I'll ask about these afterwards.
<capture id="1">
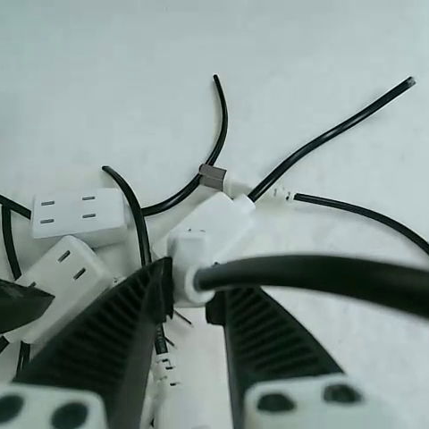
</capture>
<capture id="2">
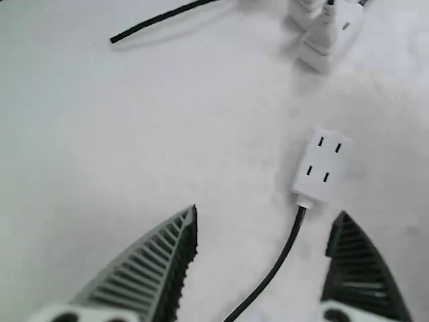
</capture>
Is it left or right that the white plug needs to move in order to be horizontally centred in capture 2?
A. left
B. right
A
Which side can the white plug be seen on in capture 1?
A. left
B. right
A
